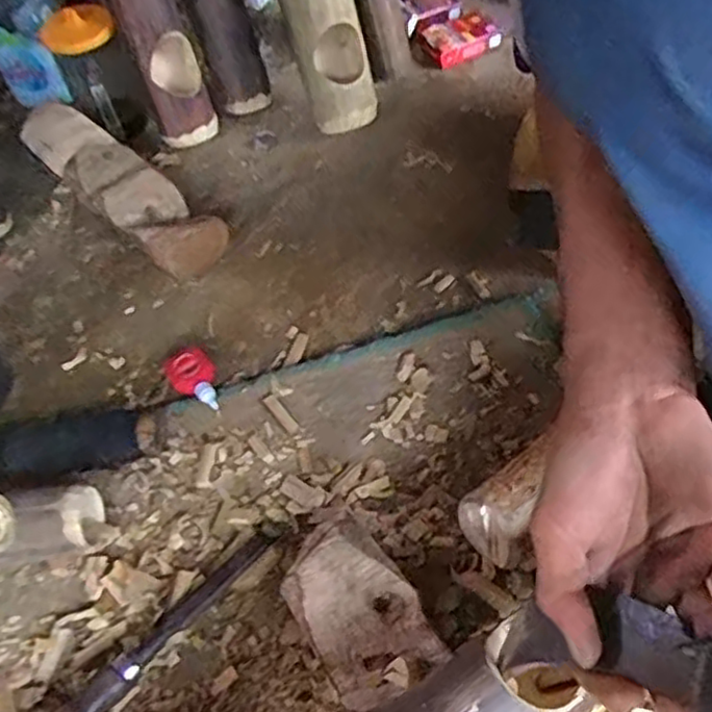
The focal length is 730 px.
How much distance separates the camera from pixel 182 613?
0.510 metres

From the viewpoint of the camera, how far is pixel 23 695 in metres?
0.492

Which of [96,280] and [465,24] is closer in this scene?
[96,280]

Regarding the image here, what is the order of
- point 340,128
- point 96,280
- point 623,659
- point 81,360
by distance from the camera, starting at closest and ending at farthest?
point 623,659 → point 81,360 → point 96,280 → point 340,128

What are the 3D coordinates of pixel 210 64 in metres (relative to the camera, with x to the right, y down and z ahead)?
(-0.159, -0.319, 0.854)

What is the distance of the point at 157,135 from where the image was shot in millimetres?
933

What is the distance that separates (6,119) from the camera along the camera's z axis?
3.095 ft

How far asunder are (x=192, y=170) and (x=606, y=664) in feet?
2.331

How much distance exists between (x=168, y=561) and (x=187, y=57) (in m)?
0.597

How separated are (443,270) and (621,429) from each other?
1.348 feet

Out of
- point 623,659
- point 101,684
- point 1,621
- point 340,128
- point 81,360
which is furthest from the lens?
point 340,128

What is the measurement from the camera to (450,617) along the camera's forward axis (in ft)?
1.606

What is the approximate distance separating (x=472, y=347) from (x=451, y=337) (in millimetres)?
22

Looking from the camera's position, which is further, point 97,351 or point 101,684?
point 97,351

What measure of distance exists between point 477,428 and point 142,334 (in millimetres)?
333

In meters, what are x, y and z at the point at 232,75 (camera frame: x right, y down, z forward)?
(-0.139, -0.315, 0.875)

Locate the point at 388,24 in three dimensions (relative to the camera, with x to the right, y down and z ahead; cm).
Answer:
(4.0, -37.7, 88.1)

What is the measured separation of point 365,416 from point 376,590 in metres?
0.180

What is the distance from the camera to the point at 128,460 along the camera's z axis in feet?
1.980

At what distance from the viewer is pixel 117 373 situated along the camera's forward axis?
2.233ft

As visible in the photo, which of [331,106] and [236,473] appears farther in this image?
[331,106]

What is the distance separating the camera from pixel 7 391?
0.656 meters

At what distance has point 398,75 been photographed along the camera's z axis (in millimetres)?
901
